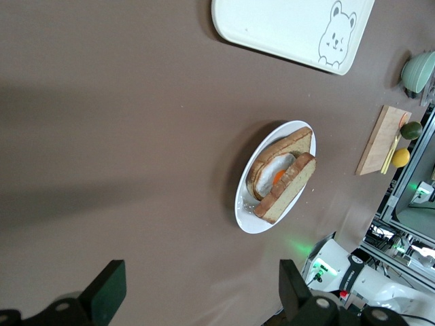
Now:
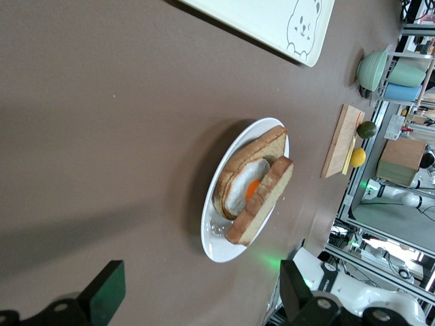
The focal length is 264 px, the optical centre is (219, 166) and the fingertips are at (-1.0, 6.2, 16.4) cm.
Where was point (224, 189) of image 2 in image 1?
[255, 175]
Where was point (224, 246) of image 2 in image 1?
[253, 221]
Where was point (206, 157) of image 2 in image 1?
[243, 150]
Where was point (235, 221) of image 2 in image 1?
[262, 201]
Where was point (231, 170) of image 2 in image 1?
[262, 161]
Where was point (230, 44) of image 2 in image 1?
[266, 63]
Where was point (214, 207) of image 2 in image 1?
[247, 189]
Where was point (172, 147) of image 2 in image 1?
[217, 140]
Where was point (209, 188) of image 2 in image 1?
[242, 173]
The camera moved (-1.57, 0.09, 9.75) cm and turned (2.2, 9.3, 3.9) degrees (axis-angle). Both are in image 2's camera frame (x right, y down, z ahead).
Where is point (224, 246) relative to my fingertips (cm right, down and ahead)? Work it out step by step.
Same point in image 1: (253, 221)
Lens distortion: small
Corrected for the turn = (253, 221) rotated by (-2.2, -9.3, -3.9) degrees = (214, 230)
Shift in y = 230 - 246 = -16 px
Pixels from centre = 230 - 166 = 64 px
Depth = (focal length * move down - pixels from centre * move ahead) / shift = (264 * 0.09 - 64 * 9.75) / (-16) = (23.76 - 624) / (-16) = -600.24 / (-16) = 37.5 cm
Right of the camera = (x - centre x) * depth / focal length = (224 - 219) * 37.5 / 264 = 0.7 cm
Down from the camera = (y - centre y) * depth / focal length = (246 - 166) * 37.5 / 264 = 11.4 cm
From the fingertips = (right, down, depth) - fingertips = (0.7, 11.4, 37.5) - (-1.0, 6.2, 16.4) = (1.7, 5.2, 21.1) cm
Between the fingers? no
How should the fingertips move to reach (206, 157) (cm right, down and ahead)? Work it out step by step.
Same point in image 1: (243, 150)
Lens distortion: small
Corrected for the turn = (243, 150) rotated by (-2.2, -9.3, -3.9) degrees = (199, 160)
Shift in x = 199 - 206 = -7 px, too small to triangulate
Estimated depth ~ 32.4 cm
Right of the camera = (x - centre x) * depth / focal length = (206 - 219) * 32.4 / 264 = -1.6 cm
Down from the camera = (y - centre y) * depth / focal length = (157 - 166) * 32.4 / 264 = -1.1 cm
From the fingertips = (right, down, depth) - fingertips = (-1.6, -1.1, 32.4) - (-1.0, 6.2, 16.4) = (-0.6, -7.3, 16.0) cm
Between the fingers? no
